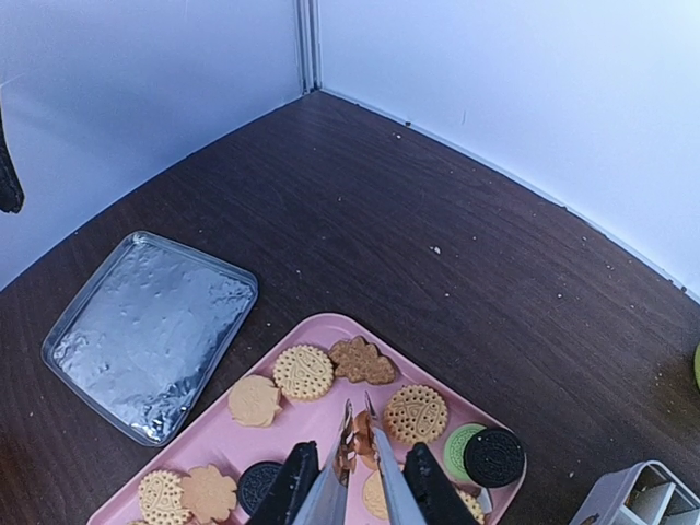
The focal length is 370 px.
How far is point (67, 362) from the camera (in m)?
0.279
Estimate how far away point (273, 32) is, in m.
0.527
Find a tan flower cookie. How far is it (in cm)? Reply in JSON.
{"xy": [254, 396], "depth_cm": 26.1}
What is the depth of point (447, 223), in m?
0.402
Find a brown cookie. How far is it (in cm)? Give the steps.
Location: (358, 361)
Edge pixels: (331, 360), (389, 360)
Size in the image = 389 − 331 = 58 px
True size ≈ 4.6 cm
Depth = focal length × true size ÷ size in the image = 370 × 4.6 ÷ 58 = 29.3 cm
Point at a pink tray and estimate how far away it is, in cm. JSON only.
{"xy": [214, 440], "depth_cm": 24.9}
